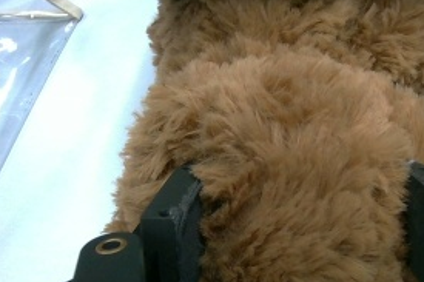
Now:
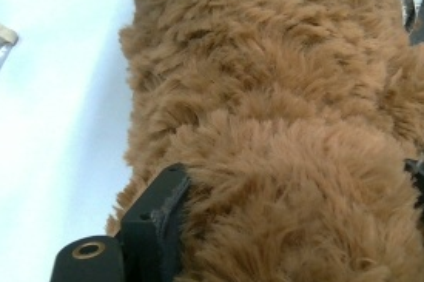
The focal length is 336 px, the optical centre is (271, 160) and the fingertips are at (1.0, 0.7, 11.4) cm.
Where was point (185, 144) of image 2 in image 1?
[255, 78]
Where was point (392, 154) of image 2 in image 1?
out of view
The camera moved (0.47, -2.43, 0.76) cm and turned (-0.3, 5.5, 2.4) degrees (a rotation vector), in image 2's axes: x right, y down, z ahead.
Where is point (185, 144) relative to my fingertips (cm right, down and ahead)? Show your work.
Same point in image 1: (255, 78)
Lens distortion: small
Corrected for the turn = (255, 78) rotated by (0.3, -5.5, -2.4) degrees = (219, 77)
Shift in y = 77 - 144 = -67 px
Pixels from centre = 77 - 160 = -83 px
Depth = (focal length * move down - pixels from centre * move ahead) / shift = (336 * (-2.43) - (-83) * 0.76) / (-67) = (-816.48 - (-63.08)) / (-67) = -753.4 / (-67) = 11.2 cm
Right of the camera = (x - centre x) * depth / focal length = (185 - 271) * 11.2 / 336 = -2.9 cm
Down from the camera = (y - centre y) * depth / focal length = (144 - 160) * 11.2 / 336 = -0.5 cm
From the fingertips = (right, down, depth) - fingertips = (-2.9, -0.5, 11.2) - (1.0, 0.7, 11.4) = (-3.9, -1.2, -0.2) cm
Between the fingers? maybe
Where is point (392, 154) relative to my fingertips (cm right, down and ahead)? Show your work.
Same point in image 1: out of view, so can't triangulate
Estimated depth ~ 9.5 cm
Right of the camera = (x - centre x) * depth / focal length = (392 - 271) * 9.5 / 336 = 3.4 cm
Down from the camera = (y - centre y) * depth / focal length = (154 - 160) * 9.5 / 336 = -0.2 cm
From the fingertips = (right, down, depth) - fingertips = (3.4, -0.2, 9.5) - (1.0, 0.7, 11.4) = (2.4, -0.9, -1.9) cm
Between the fingers? maybe
